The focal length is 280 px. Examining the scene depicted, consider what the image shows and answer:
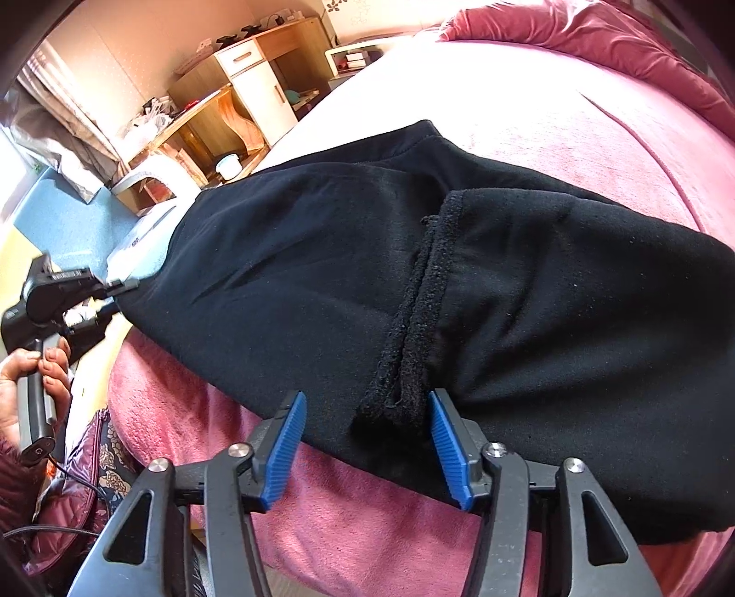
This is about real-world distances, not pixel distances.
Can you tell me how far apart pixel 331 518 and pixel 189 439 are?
12.6 cm

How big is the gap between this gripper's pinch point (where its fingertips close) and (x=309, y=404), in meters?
0.03

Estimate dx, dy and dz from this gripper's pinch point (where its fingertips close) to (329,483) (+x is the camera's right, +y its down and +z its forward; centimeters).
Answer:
(-2.0, 5.1, 0.4)

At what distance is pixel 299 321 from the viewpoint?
0.16 m

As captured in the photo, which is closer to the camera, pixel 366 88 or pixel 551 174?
pixel 551 174

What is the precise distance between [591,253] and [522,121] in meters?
0.23

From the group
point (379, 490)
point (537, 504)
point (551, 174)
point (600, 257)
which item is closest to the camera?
point (537, 504)

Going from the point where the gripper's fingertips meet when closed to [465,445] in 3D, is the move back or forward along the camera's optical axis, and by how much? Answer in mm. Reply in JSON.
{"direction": "back", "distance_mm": 52}

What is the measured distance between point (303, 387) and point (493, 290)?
0.342 feet

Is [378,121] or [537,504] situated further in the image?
[378,121]

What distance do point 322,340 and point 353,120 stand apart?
0.32 m

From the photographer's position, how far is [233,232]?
0.22 m

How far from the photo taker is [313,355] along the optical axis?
0.487ft

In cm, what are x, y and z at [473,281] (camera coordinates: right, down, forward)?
(4.9, -1.8, 12.1)

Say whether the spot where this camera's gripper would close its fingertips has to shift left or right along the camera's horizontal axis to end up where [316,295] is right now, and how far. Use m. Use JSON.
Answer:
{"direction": "left", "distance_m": 0.030}

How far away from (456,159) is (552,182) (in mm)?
64

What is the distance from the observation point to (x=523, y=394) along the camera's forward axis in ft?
0.33

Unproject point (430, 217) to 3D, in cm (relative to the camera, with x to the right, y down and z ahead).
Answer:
(3.8, -6.0, 15.5)

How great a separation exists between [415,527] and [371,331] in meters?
0.10

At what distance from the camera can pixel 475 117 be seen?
9.25 inches

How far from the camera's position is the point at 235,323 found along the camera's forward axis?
0.18 m

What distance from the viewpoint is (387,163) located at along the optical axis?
0.19 m

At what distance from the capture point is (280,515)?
131mm

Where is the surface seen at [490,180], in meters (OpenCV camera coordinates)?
(0.076, -0.084, 0.143)

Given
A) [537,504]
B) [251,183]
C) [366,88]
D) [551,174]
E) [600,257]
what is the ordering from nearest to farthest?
1. [537,504]
2. [600,257]
3. [551,174]
4. [251,183]
5. [366,88]

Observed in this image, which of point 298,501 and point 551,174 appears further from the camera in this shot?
point 551,174

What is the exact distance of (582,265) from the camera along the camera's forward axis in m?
0.10
